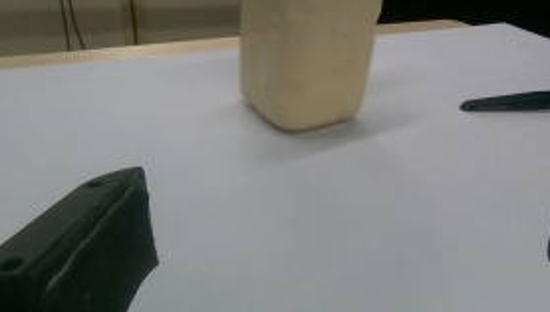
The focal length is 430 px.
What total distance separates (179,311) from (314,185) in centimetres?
11.4

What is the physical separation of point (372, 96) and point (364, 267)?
0.213m

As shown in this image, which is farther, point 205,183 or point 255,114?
point 255,114

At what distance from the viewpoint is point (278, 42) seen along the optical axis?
0.937ft

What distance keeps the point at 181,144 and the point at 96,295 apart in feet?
0.759

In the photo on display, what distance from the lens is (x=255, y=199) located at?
0.253 metres

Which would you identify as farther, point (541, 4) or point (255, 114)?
point (541, 4)

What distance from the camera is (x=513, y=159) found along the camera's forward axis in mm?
310

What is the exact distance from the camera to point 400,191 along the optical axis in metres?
0.267

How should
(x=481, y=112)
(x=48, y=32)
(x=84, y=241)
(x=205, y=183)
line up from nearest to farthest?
(x=84, y=241) → (x=205, y=183) → (x=481, y=112) → (x=48, y=32)

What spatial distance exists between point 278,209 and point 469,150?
0.166 metres

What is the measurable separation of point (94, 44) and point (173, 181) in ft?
4.316

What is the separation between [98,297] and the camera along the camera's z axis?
0.074 metres

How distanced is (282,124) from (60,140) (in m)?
0.149

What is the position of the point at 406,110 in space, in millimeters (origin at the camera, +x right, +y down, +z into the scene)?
(115, -40, 370)

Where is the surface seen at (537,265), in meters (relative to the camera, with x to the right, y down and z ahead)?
(0.140, 0.058, 0.219)

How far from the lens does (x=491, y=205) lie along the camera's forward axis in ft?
0.856

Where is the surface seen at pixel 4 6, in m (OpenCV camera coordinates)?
(-0.743, -0.412, 1.242)

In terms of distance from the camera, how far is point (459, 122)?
0.357 m

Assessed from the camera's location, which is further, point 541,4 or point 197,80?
point 541,4

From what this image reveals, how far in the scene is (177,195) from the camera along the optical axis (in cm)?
25.3

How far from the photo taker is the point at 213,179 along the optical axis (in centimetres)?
26.7

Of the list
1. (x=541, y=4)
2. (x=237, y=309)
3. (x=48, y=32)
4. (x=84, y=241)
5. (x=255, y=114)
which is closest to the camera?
(x=84, y=241)
